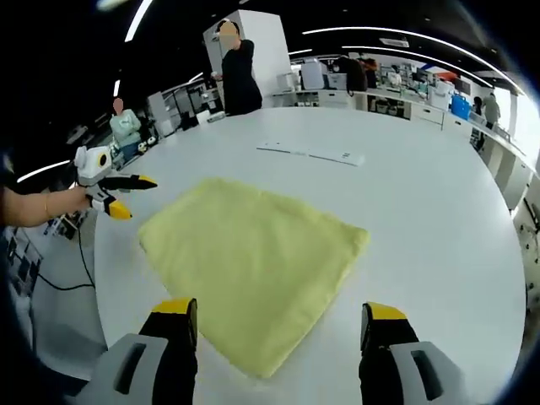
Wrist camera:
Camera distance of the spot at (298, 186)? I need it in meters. 0.316 m.
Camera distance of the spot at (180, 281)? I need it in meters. 0.207 m.
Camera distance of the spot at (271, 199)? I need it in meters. 0.294 m.
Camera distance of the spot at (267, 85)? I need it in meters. 2.358 m.
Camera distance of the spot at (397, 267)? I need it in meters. 0.167 m.
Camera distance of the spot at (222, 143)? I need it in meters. 0.616 m.
